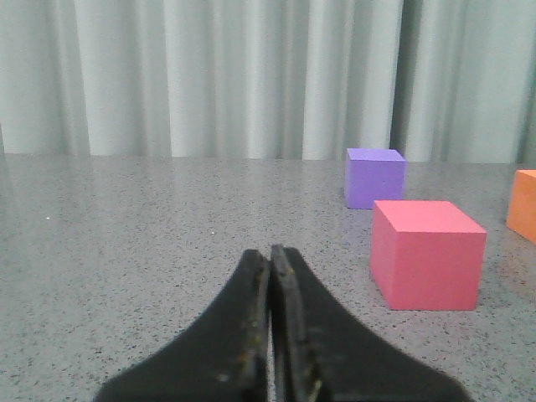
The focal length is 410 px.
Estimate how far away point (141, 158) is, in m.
0.708
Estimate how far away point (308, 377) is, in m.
0.066
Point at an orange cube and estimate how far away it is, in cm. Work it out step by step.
Location: (522, 213)
Endpoints: (521, 170), (521, 234)
Span in the image = 234 − 170 = 64 px
Real span ≈ 6.5 cm
Distance = focal length × real span ÷ span in the image = 410 × 6.5 ÷ 64 = 41.6 cm
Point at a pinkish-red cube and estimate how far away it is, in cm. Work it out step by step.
Location: (427, 255)
Endpoints: (371, 254), (482, 256)
Span in the image = √((482 − 371)² + (256 − 254)²) = 111 px
Real span ≈ 8.0 cm
Distance = focal length × real span ÷ span in the image = 410 × 8.0 ÷ 111 = 29.5 cm
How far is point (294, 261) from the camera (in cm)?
10.9
